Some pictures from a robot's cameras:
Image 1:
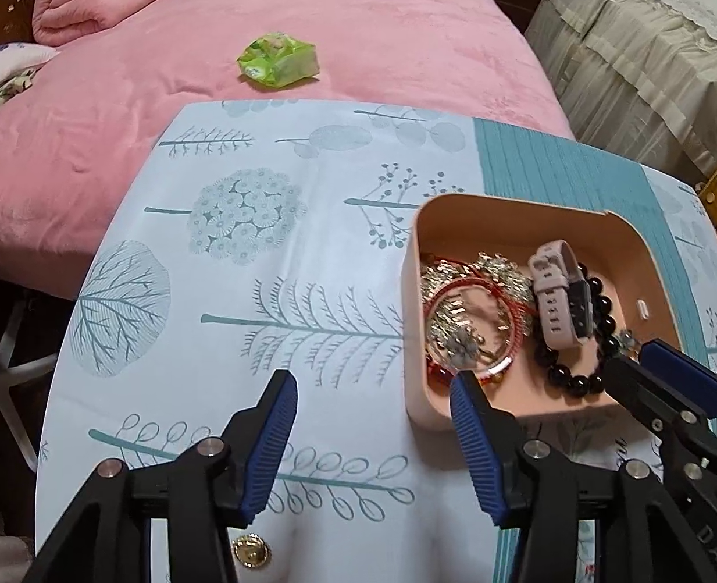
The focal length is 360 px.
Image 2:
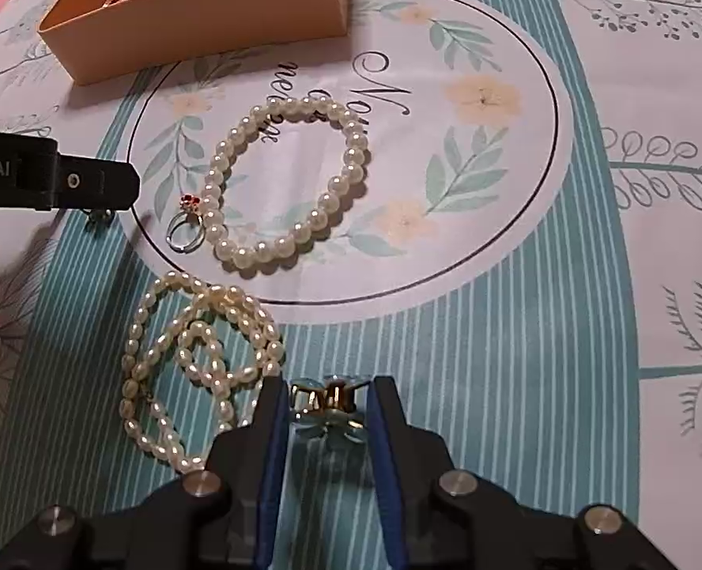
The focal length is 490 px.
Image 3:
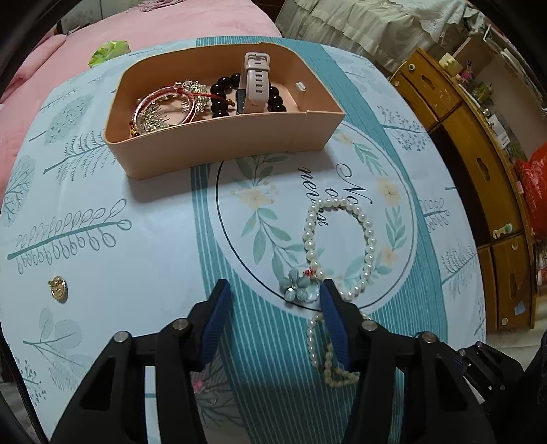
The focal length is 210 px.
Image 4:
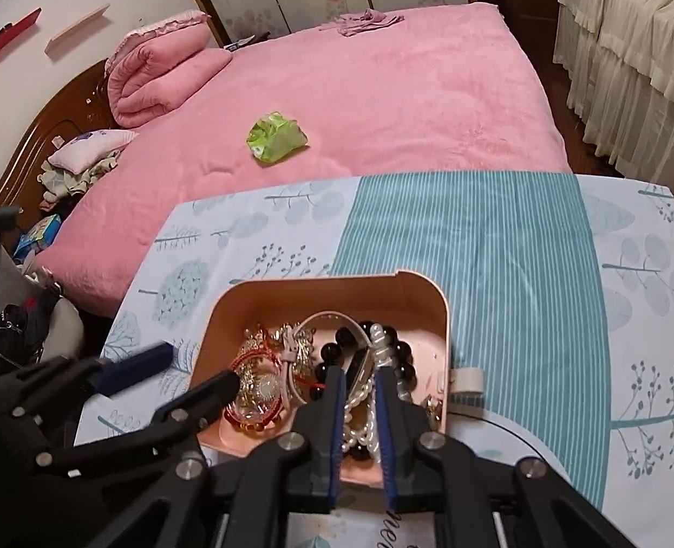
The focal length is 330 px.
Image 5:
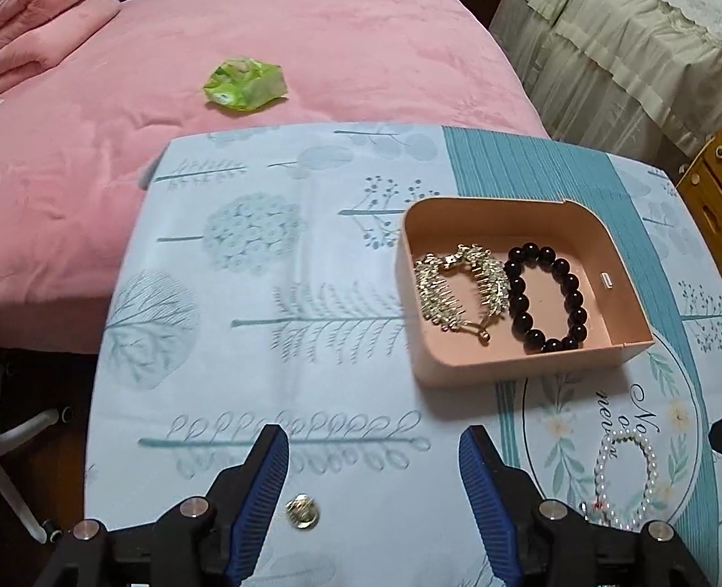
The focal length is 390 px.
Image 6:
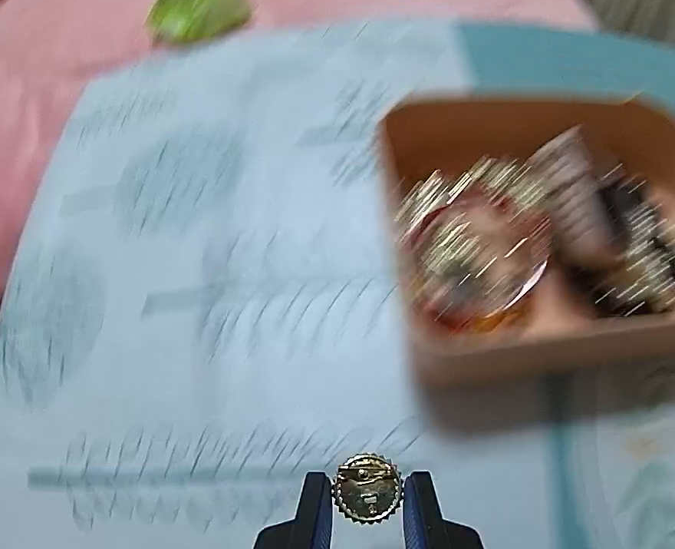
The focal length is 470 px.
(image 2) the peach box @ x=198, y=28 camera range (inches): 8
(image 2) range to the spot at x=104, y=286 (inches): 7
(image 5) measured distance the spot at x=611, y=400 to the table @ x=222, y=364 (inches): 12
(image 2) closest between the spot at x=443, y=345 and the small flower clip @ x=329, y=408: small flower clip @ x=329, y=408
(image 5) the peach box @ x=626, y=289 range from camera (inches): 10
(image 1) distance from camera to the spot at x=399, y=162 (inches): 11
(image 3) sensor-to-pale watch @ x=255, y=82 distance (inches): 5
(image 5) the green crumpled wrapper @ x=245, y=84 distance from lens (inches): 22
